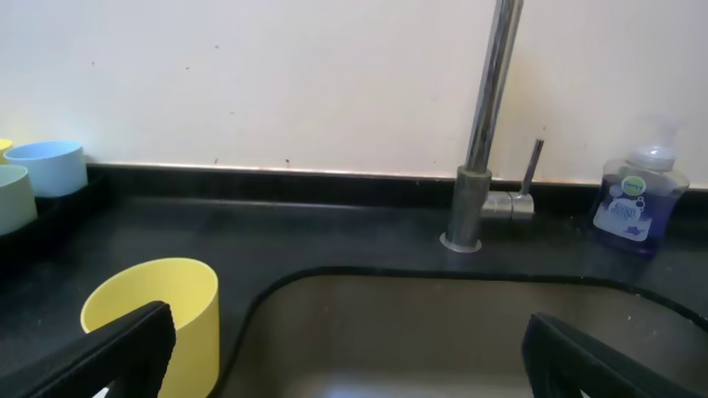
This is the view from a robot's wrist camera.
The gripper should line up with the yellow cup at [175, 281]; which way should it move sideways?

left

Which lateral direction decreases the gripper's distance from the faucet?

right

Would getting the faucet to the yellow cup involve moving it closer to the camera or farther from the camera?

closer

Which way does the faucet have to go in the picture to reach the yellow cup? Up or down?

down

